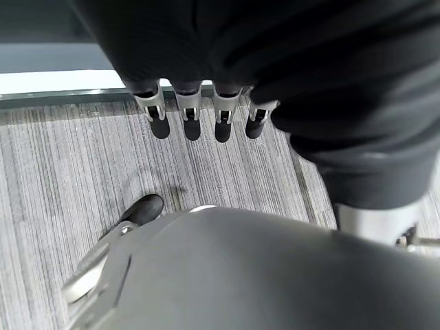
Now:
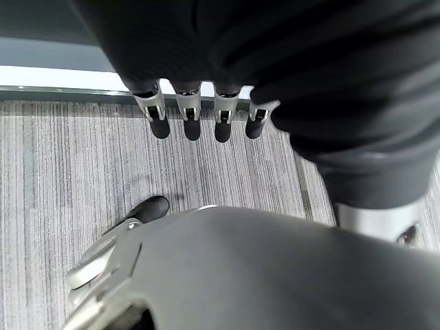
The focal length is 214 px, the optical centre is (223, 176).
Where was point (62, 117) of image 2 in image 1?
[40, 123]
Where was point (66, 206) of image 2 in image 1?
[56, 215]
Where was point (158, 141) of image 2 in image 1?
[144, 138]
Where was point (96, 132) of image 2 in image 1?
[78, 135]
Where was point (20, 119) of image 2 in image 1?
out of view
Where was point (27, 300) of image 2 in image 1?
[30, 312]
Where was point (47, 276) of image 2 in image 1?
[47, 286]
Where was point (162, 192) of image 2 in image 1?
[155, 190]
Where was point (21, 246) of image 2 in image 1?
[16, 260]
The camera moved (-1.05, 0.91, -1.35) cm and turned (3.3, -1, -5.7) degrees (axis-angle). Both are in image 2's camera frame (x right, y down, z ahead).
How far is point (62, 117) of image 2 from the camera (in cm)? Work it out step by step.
Same point in image 1: (40, 123)
Lens distortion: small
With the camera's turn undone = (40, 123) rotated by (-3.3, 1, 5.7) degrees = (54, 119)
Disparity in x = 54 - 62 = -8 px, too small to triangulate
Estimated depth ~ 56.0 cm
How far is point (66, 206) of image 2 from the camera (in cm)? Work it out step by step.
Same point in image 1: (56, 215)
Lens distortion: small
With the camera's turn undone = (56, 215) rotated by (-3.3, 1, 5.7) degrees = (57, 211)
Disparity in x = 57 - 66 = -9 px, too small to triangulate
Estimated depth ~ 52.8 cm
